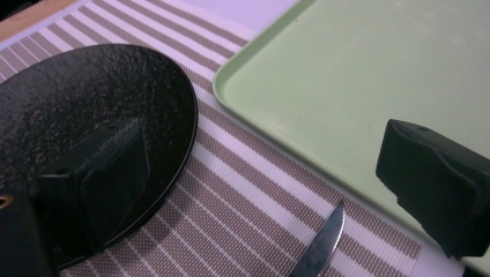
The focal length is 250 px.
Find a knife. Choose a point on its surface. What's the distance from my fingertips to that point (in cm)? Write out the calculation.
Where the fingertips would meet: pixel (256, 127), depth ≈ 10.8 cm
Knife: pixel (323, 242), depth ≈ 16.0 cm
Forward = object depth - fingertip depth = 16.0 - 10.8 = 5.2 cm
Right of the fingertips ≈ 4.5 cm
Down from the fingertips ≈ 7.2 cm
Straight-line distance = √(forward² + right² + down²) = √(5.2² + 4.5² + 7.2²) = 10.0 cm
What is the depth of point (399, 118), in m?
0.205
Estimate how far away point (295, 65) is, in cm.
24.5
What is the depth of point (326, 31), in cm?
26.7
